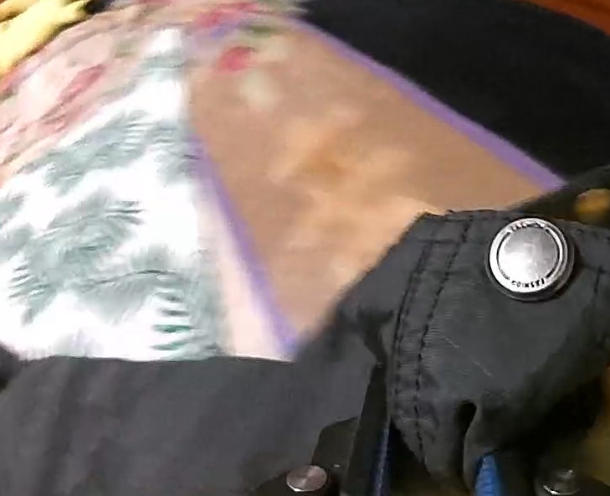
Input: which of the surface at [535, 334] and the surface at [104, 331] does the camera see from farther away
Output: the surface at [104, 331]
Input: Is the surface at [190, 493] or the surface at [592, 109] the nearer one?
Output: the surface at [190, 493]
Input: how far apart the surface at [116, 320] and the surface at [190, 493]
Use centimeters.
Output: 18.2 centimeters
